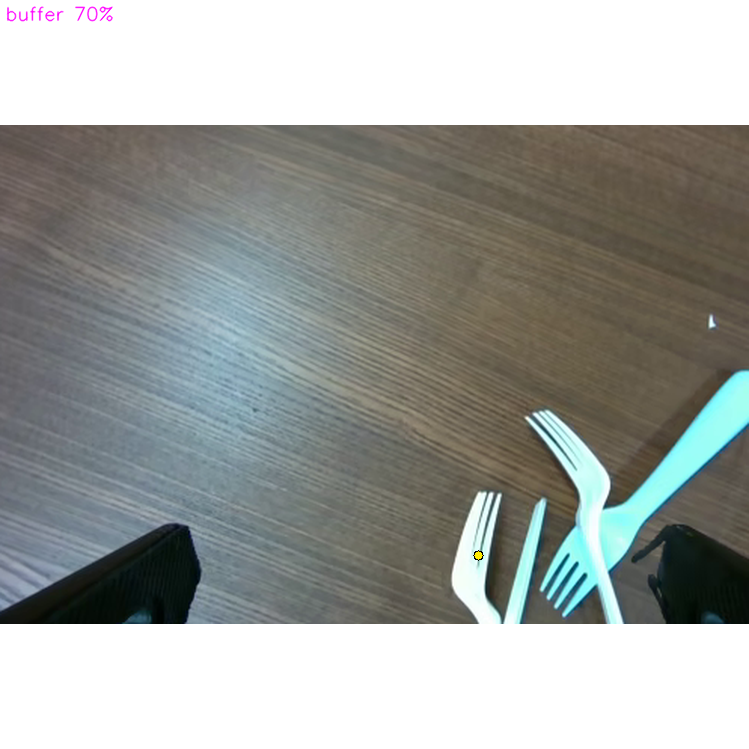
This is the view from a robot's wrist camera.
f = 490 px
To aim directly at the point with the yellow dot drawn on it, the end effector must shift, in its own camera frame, down.
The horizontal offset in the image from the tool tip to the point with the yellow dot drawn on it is 23 mm to the right.
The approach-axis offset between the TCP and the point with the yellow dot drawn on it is 97 mm.
